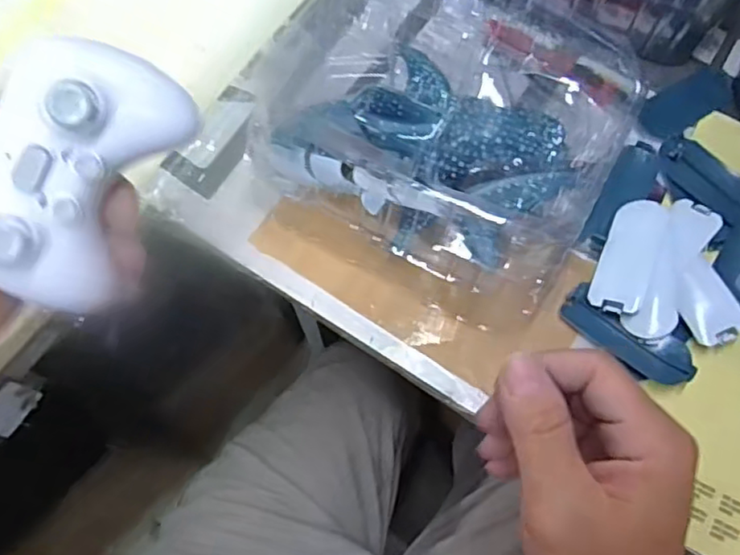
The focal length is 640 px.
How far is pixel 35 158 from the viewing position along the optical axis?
0.254 meters

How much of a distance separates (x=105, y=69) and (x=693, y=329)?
0.350 meters

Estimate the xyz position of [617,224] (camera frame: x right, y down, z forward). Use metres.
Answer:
(0.164, -0.035, 0.418)

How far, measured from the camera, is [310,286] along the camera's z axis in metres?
0.410

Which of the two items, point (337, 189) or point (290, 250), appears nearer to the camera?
point (337, 189)

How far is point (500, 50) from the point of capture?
468 mm

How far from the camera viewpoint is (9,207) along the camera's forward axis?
25.8cm

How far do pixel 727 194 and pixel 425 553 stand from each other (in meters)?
0.380

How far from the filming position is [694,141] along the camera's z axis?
432mm

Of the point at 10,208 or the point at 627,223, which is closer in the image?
the point at 10,208

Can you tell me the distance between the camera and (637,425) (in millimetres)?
252

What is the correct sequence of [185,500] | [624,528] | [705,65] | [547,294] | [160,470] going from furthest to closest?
[160,470]
[185,500]
[705,65]
[547,294]
[624,528]

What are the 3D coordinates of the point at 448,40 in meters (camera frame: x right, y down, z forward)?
(0.058, -0.174, 0.468)

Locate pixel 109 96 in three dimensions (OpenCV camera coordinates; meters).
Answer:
(-0.102, -0.072, 0.258)

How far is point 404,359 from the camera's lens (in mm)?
401

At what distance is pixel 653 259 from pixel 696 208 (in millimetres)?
52

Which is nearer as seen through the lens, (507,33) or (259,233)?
(259,233)

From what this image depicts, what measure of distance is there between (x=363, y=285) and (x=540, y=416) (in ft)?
0.625

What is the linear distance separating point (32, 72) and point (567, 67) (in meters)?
0.357

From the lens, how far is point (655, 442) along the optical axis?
0.820 ft

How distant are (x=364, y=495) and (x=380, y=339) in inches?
9.48

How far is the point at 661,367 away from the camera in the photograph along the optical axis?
376mm

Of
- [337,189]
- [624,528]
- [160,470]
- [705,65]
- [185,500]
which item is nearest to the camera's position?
[624,528]
